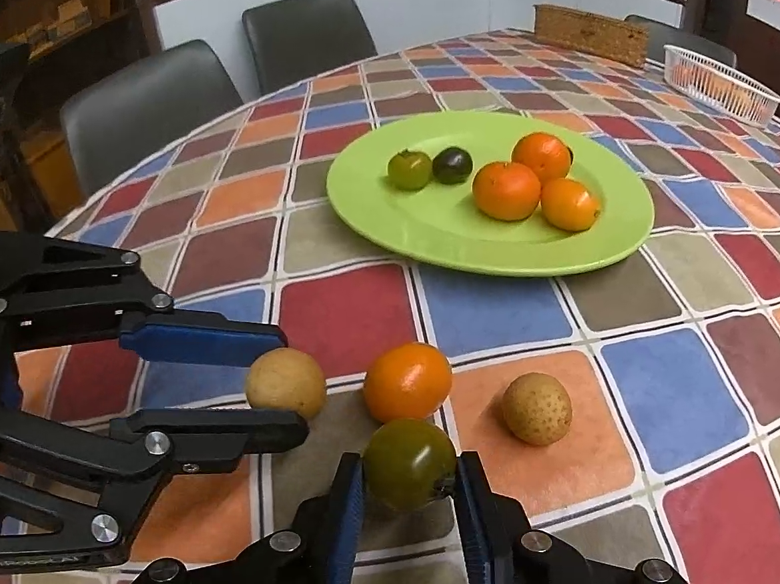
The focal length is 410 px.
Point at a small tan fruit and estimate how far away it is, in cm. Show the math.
Position in the image: (537, 409)
Endpoints: (509, 434), (563, 387)
Size in the image = √((563 − 509)² + (434 − 387)²) = 72 px
Real size ≈ 2.7 cm
Depth = focal length × real size ÷ size in the image = 410 × 2.7 ÷ 72 = 15.4 cm
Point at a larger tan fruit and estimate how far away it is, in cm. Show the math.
Position in the image: (287, 385)
Endpoints: (249, 371), (327, 392)
Size in the image = √((327 − 249)² + (392 − 371)²) = 81 px
Real size ≈ 2.7 cm
Depth = focal length × real size ÷ size in the image = 410 × 2.7 ÷ 81 = 13.7 cm
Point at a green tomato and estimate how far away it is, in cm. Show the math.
Position in the image: (410, 463)
Endpoints: (404, 419), (416, 511)
Size in the image = √((416 − 404)² + (511 − 419)²) = 93 px
Real size ≈ 2.8 cm
Depth = focal length × real size ÷ size in the image = 410 × 2.8 ÷ 93 = 12.3 cm
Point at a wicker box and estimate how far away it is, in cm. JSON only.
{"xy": [590, 36], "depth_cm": 61.1}
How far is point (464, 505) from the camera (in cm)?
10.0
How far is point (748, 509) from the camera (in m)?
0.126
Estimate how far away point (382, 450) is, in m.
0.117
